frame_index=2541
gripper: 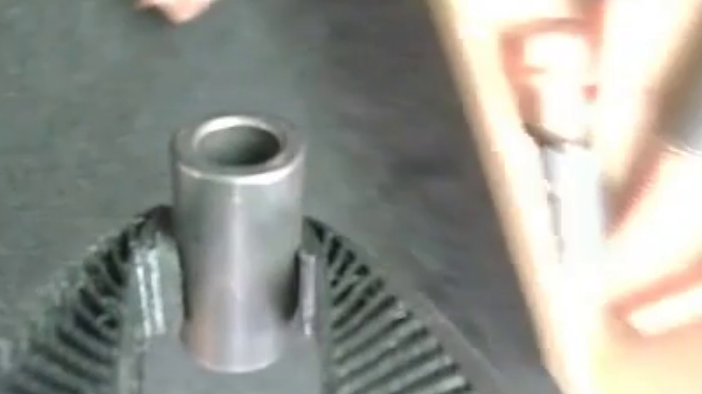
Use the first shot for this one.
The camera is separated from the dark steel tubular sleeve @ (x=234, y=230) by 4.7 inches.
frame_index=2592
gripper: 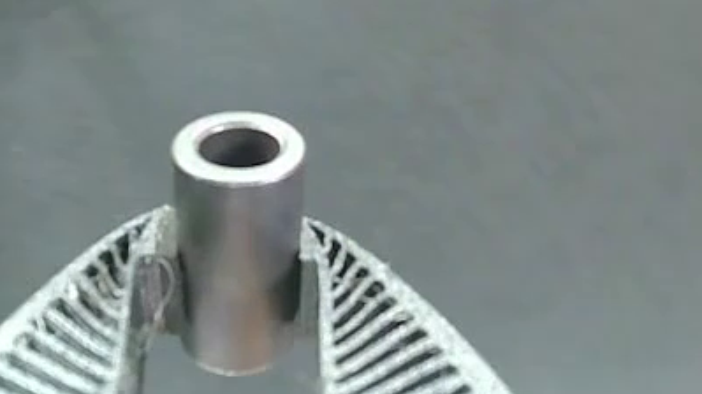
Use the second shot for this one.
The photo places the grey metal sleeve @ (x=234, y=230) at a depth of 4.7 inches.
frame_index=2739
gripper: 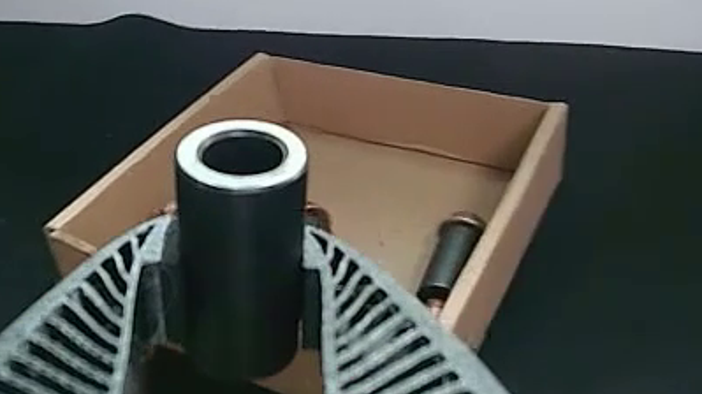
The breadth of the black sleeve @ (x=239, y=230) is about 0.7 inches.
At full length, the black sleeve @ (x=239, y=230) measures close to 1.6 inches.
